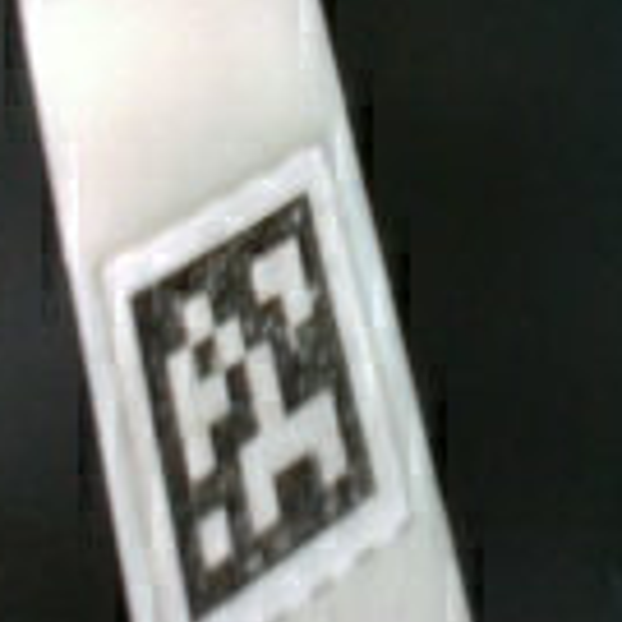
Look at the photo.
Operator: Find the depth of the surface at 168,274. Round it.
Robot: The surface at 168,274 sits about 3 inches away.
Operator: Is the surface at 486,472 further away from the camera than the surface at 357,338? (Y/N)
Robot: Y.
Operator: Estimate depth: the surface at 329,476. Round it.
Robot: Depth: 3 inches.
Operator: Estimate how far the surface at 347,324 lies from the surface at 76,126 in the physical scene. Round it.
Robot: Approximately 1 inch.
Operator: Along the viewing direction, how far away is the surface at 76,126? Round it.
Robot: Estimated at 3 inches.
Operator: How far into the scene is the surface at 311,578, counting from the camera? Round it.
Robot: I'd estimate 3 inches.
